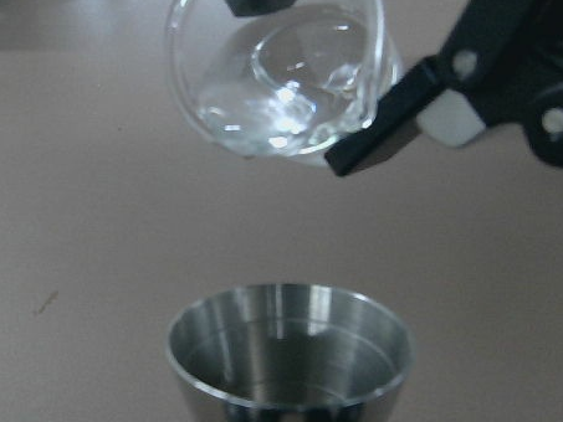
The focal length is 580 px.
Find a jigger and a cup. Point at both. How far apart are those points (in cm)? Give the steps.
Jigger: at (291, 369), depth ≈ 13.6 cm
Cup: at (282, 57), depth ≈ 13.9 cm
Gap across the image ≈ 7.4 cm
Depth gap = 13.9 - 13.6 = 0.3 cm
Distance = sqrt(gap across the image^2 + depth gap^2) = sqrt(7.4^2 + 0.3^2) = 7.4 cm
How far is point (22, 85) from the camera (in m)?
0.659
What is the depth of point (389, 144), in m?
0.138
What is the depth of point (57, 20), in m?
0.804
